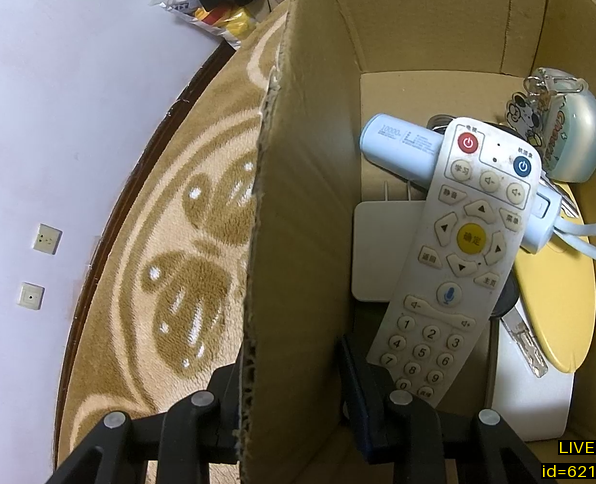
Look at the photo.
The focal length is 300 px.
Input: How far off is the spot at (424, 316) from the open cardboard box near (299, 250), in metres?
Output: 0.060 m
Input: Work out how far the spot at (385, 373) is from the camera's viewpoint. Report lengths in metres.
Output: 0.088 m
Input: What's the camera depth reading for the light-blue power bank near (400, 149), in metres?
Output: 0.138 m
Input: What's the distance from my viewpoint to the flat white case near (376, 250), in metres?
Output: 0.137 m
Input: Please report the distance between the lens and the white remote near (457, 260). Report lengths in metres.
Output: 0.099 m
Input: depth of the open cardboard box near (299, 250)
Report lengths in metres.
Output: 0.084 m
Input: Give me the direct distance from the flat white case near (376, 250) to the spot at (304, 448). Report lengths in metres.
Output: 0.092 m
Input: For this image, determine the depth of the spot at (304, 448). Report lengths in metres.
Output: 0.084 m
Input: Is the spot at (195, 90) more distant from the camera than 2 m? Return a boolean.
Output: False
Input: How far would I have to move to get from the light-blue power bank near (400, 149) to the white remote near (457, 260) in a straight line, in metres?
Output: 0.066 m
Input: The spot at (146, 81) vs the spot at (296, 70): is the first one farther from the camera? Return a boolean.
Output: True
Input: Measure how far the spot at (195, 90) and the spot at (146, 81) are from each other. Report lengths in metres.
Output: 0.220 m
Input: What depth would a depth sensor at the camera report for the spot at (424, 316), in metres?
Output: 0.107 m
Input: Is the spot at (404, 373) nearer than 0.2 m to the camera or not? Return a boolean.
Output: True
